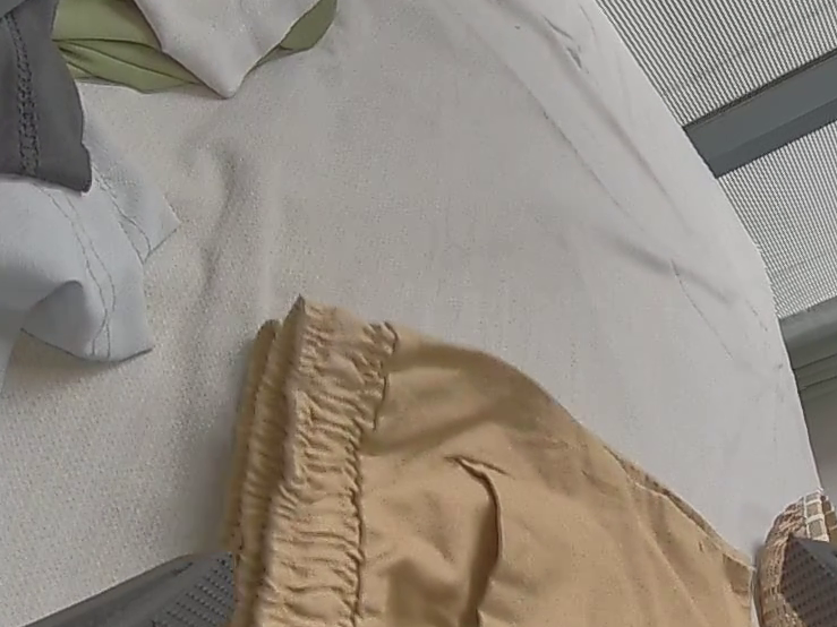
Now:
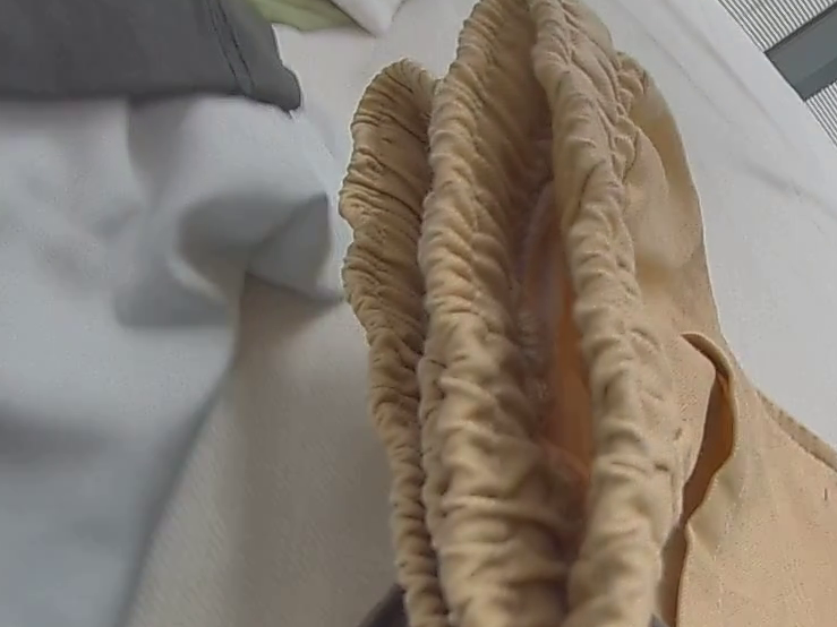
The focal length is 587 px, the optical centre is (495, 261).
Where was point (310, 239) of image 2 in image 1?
[74, 312]
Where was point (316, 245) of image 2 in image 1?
[80, 318]
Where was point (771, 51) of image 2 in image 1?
[694, 123]
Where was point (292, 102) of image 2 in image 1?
[82, 182]
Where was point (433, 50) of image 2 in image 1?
[279, 115]
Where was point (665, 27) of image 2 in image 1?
[565, 99]
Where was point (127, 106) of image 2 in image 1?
out of view
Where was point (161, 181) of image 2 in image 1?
out of view
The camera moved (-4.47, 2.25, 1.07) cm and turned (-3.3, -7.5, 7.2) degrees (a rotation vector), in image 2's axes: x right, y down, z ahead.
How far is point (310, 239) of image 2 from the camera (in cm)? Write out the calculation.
Same point in image 1: (74, 312)
Lens distortion: too large to triangulate
Depth ≈ 13.1 cm
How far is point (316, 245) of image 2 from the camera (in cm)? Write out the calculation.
Same point in image 1: (80, 318)
Lens distortion: too large to triangulate
Depth ≈ 13.3 cm
